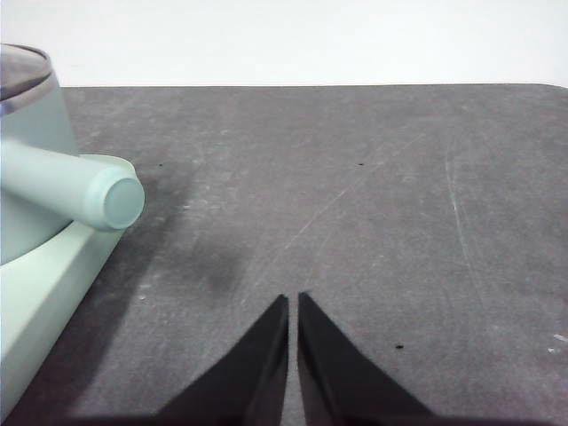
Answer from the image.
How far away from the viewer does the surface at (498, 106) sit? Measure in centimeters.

58.7 cm

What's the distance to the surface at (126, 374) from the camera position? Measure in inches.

9.1 in

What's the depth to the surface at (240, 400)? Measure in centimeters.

7.0 cm

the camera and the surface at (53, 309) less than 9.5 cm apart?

No

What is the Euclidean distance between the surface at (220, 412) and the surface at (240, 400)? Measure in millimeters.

4 mm

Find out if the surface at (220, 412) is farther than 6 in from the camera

No

